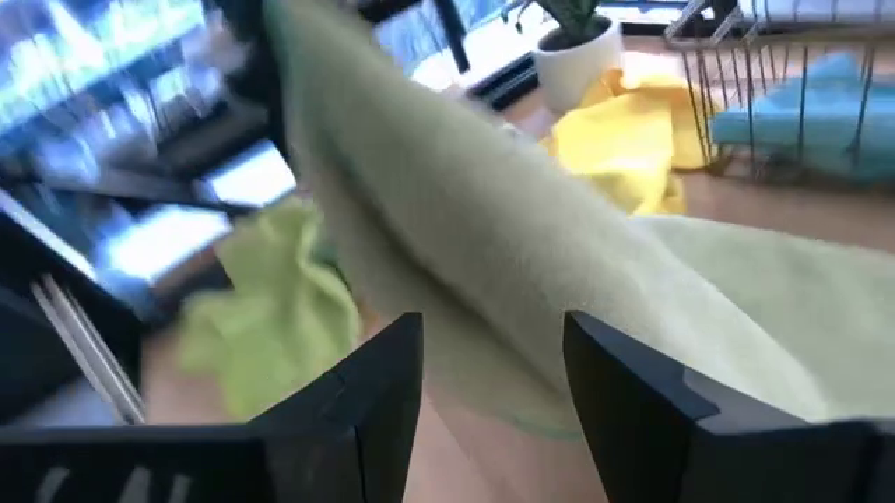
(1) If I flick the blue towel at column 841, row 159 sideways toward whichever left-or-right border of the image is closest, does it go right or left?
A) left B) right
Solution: B) right
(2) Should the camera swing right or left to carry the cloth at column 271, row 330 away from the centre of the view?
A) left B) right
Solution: B) right
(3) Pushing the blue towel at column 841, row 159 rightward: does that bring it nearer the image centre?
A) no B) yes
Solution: A) no
